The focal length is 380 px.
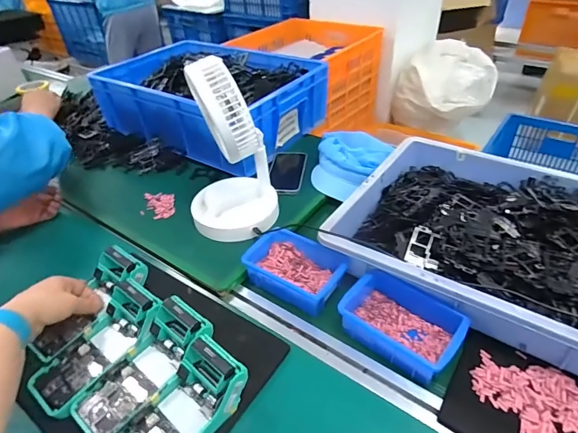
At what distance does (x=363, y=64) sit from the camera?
139.5cm

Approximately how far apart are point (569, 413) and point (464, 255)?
212 mm

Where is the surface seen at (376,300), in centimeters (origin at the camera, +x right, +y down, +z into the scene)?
(12.8, 12.4, 56.5)

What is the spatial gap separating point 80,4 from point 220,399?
8.037 ft

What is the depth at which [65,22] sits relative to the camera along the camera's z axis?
7.478 ft

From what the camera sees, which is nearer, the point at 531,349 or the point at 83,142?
the point at 531,349

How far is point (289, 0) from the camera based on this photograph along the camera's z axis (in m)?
1.549

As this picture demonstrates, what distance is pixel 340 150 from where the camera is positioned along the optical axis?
2.584 ft

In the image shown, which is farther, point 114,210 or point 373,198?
point 114,210

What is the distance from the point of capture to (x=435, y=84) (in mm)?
1429

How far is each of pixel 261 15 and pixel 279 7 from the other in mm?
109

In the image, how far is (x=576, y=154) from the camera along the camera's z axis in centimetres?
163.5

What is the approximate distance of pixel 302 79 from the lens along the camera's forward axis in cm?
84.6

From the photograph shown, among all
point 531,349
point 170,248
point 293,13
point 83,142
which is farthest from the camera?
point 293,13

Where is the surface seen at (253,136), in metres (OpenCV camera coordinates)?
(-0.053, -0.120, 0.574)

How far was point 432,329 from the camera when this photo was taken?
0.529 m

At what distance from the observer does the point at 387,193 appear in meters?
0.708

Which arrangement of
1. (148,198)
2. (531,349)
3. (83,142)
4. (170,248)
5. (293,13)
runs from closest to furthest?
(531,349), (170,248), (148,198), (83,142), (293,13)

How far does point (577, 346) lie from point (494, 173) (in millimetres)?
382

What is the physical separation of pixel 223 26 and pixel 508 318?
6.133ft

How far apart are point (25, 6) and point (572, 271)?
2.878m

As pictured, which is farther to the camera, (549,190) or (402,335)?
(549,190)

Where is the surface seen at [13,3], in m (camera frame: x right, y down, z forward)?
(-1.589, -1.233, 2.213)
